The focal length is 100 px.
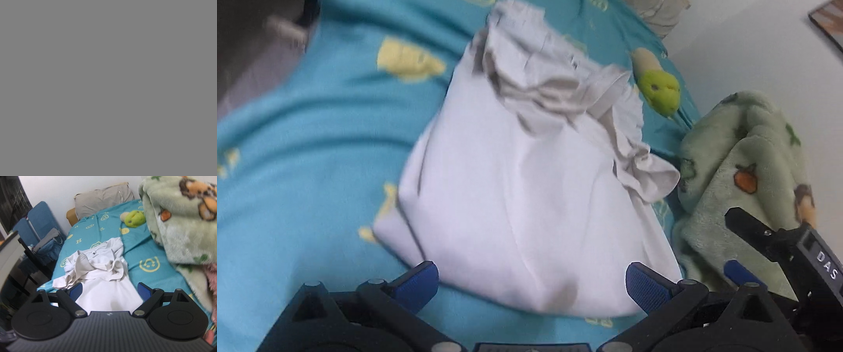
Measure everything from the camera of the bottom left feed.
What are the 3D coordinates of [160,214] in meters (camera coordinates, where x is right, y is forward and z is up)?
(0.175, 0.293, 0.162)

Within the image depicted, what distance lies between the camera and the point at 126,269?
0.349 m

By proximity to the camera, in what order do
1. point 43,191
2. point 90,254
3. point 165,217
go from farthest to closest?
point 43,191 → point 90,254 → point 165,217

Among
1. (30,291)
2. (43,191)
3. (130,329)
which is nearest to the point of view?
(130,329)

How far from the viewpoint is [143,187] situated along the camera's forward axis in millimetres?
306

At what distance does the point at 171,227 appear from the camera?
9.75 inches

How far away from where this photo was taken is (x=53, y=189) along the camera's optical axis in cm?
97.4

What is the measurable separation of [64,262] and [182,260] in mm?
598

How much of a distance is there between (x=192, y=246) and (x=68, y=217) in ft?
4.429

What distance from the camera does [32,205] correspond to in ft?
3.383

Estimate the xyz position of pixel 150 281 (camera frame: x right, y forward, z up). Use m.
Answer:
(0.132, 0.302, -0.066)

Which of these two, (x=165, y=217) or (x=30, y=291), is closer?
(x=165, y=217)

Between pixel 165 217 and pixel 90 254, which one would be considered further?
pixel 90 254

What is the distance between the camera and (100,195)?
3.290 feet

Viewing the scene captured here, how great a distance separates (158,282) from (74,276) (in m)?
0.301

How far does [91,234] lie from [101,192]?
2.224 feet

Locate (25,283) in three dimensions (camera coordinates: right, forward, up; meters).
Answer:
(-1.729, 1.461, -0.457)

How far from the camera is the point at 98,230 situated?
0.719 metres

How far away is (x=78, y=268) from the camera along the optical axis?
1.212ft

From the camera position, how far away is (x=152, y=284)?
291 millimetres

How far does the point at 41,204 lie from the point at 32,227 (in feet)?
1.435

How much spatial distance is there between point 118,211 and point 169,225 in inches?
30.56
